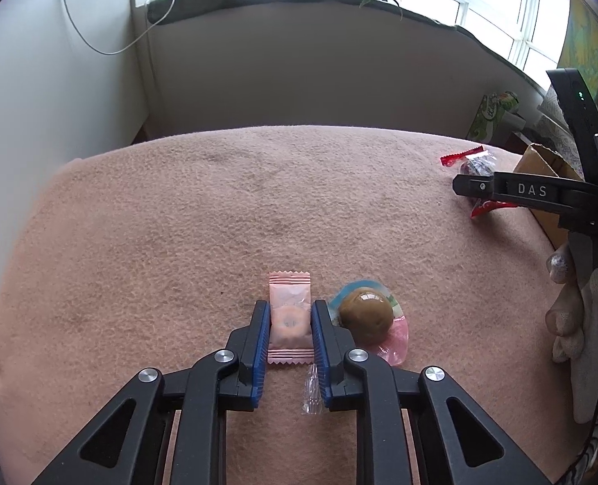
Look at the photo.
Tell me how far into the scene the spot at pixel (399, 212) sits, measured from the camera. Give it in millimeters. 173 mm
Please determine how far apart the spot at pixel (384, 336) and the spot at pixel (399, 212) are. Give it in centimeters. 9 cm
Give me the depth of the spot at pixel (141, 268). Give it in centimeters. 13 cm
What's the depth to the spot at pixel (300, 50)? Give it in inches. 19 in
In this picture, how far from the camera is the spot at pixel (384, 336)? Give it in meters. 0.11 m
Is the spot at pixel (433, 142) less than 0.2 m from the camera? Nope
